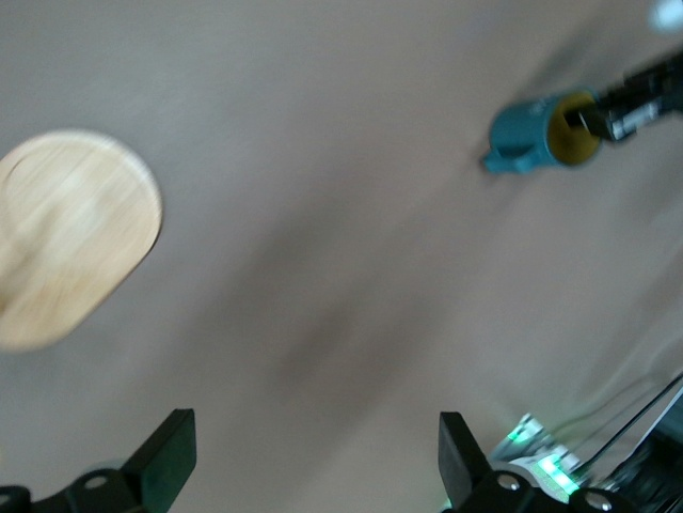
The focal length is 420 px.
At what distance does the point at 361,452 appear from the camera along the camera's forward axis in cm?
53.9

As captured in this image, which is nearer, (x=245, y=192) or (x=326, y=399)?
(x=245, y=192)

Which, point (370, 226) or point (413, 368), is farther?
point (413, 368)

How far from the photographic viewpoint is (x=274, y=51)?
1.332 feet

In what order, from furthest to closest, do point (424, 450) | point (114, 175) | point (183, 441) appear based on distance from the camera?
point (424, 450), point (114, 175), point (183, 441)

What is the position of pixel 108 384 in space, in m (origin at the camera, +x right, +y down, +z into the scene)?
(-0.244, 0.127, 0.423)

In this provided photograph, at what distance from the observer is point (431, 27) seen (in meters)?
0.450

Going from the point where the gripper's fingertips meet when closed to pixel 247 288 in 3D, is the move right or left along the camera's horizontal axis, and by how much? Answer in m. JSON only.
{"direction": "left", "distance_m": 0.095}

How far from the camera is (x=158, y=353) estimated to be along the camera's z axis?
1.417 feet

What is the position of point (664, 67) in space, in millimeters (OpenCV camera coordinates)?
(286, -173, 367)

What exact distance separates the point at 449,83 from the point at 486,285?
0.255 meters

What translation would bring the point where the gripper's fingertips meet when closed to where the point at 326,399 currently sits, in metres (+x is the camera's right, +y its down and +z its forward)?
(-0.013, 0.106, 0.341)

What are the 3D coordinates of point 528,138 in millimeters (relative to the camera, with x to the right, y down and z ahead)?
(195, -130, 436)

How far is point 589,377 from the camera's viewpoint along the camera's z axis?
64.4 cm

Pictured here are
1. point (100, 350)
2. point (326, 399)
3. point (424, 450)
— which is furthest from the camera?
point (424, 450)

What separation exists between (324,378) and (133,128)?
0.337m

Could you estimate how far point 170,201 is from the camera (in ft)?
1.328

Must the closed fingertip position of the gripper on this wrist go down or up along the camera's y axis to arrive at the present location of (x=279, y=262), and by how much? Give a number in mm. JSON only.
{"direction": "up", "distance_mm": 61}

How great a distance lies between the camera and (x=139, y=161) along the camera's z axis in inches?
15.32

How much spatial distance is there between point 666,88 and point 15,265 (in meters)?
0.601

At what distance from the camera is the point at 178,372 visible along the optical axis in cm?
44.3

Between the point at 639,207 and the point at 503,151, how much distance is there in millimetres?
284

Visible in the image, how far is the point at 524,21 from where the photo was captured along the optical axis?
484 mm

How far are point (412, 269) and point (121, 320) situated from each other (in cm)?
32.5

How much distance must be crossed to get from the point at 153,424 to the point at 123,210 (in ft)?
0.766

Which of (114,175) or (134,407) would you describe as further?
(134,407)

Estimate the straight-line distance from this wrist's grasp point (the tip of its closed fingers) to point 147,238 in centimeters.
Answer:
31.1
